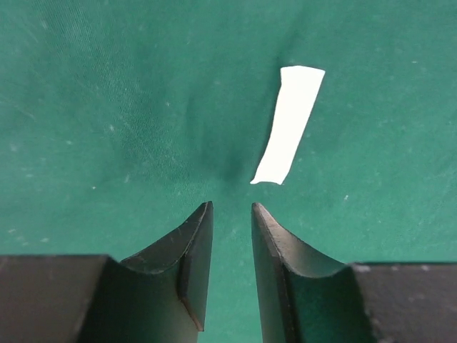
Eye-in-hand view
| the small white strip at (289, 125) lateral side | Right. |
